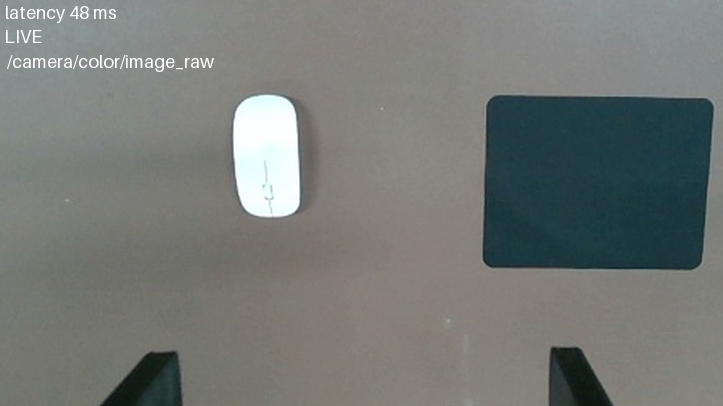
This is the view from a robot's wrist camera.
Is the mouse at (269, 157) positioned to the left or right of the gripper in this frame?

left

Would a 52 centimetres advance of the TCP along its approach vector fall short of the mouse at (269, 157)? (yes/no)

No.

